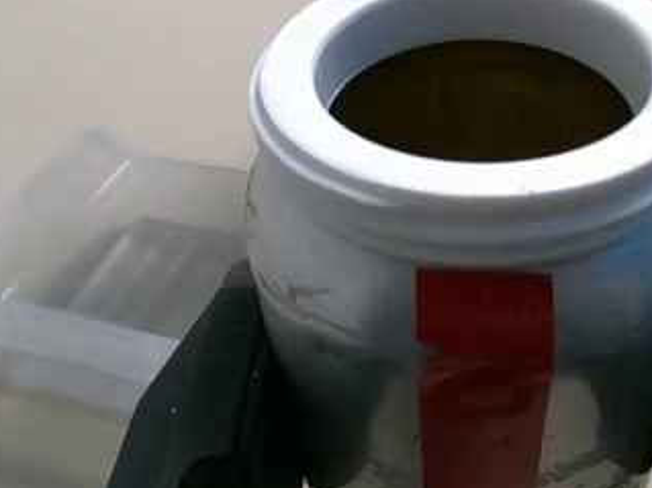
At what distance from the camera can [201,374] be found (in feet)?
0.30

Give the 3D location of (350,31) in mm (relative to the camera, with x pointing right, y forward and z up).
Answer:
(3, 89, 24)

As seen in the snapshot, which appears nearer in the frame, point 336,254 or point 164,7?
point 336,254

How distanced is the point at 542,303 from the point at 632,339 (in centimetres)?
1.2

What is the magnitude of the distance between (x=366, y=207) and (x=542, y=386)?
0.03m

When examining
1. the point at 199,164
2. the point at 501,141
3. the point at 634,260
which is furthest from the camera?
the point at 199,164

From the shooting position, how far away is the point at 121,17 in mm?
482

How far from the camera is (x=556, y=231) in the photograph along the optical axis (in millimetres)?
67

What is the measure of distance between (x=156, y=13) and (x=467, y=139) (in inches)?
16.60

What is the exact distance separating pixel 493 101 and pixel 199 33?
1.288ft

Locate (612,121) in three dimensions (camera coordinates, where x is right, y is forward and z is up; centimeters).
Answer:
(3.3, 8.9, 1.4)

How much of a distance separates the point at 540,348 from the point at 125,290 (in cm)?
25.3

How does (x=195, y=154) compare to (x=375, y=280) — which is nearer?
(x=375, y=280)

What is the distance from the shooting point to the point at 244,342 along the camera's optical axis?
0.310ft

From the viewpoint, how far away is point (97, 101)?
413mm

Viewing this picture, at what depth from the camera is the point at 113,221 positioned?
335mm

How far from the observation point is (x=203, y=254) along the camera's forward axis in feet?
1.06

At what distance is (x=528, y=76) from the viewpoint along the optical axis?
94 millimetres

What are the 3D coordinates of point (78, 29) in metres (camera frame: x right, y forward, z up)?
(-0.139, 0.471, 0.123)

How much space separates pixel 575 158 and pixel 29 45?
1.452 feet

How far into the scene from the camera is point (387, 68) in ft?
0.31

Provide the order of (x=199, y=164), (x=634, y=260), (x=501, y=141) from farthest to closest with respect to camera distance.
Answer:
(x=199, y=164)
(x=501, y=141)
(x=634, y=260)

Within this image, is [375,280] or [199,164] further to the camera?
[199,164]
